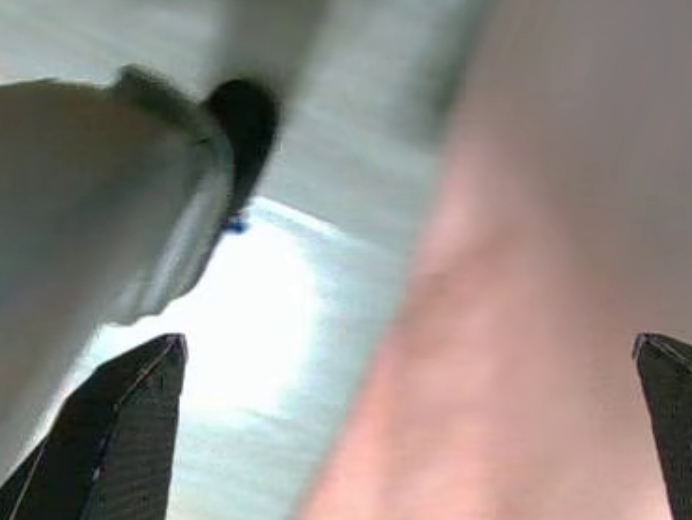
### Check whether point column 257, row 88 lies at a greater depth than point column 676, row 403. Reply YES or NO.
YES

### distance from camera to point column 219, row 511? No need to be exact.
It's about 73 cm away.

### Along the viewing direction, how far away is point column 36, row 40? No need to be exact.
I'd say 62 cm.

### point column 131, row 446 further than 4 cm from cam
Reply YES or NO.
YES

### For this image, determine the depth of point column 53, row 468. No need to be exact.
Around 8 cm.

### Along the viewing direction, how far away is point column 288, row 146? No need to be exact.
About 61 cm.

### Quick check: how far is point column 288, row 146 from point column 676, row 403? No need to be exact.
Close to 53 cm.

